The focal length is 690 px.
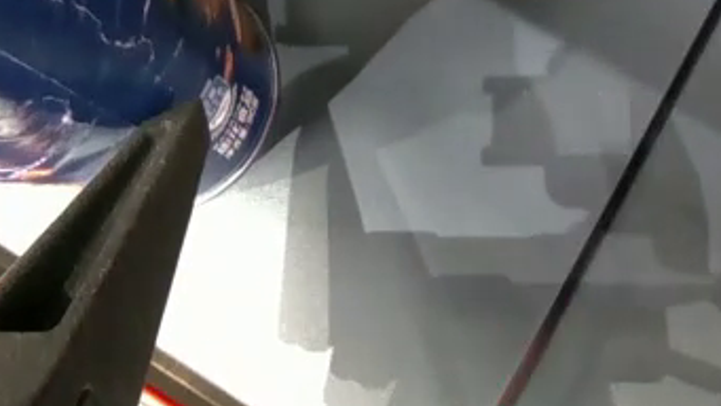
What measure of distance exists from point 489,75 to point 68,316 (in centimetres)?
15.1

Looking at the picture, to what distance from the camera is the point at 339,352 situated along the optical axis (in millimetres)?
191

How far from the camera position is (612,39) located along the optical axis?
20.3cm

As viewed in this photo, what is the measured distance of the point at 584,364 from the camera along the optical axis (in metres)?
0.186

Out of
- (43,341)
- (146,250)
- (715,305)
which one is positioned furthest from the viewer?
(715,305)

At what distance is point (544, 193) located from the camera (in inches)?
7.70

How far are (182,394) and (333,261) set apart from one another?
0.052m

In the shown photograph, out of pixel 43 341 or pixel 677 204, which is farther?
pixel 677 204

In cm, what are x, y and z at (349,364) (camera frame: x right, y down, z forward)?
(-0.2, 4.3, 19.0)

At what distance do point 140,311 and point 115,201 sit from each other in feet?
0.050

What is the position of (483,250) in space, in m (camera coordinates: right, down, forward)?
(0.035, 0.013, 0.194)

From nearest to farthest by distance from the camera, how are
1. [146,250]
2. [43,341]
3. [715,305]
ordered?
[43,341]
[146,250]
[715,305]

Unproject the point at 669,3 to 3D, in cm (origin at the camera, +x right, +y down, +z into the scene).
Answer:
(9.7, -6.3, 20.4)

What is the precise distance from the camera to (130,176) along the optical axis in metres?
0.102

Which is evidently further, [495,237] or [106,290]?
[495,237]

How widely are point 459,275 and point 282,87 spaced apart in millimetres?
76

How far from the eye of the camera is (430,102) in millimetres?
203

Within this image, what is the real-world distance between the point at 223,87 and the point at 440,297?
84 millimetres

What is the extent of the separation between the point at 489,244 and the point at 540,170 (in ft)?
0.087

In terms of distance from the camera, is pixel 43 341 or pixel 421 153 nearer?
pixel 43 341

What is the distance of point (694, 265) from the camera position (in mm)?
189

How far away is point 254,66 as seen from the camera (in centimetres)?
17.2

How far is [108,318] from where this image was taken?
0.087 m
